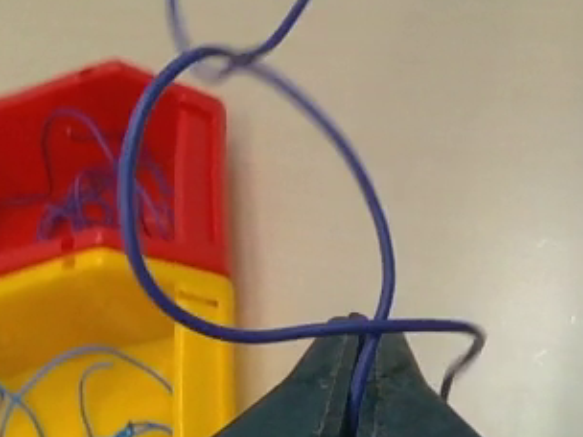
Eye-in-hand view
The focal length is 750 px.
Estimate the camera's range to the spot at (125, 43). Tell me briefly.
The spot at (125, 43) lies at roughly 554mm from the camera.
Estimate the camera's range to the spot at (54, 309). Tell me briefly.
The spot at (54, 309) lies at roughly 378mm from the camera.
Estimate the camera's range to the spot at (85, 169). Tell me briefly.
The spot at (85, 169) lies at roughly 471mm from the camera.
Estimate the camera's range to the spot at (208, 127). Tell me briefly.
The spot at (208, 127) lies at roughly 437mm from the camera.
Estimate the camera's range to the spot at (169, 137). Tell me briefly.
The spot at (169, 137) lies at roughly 452mm from the camera.
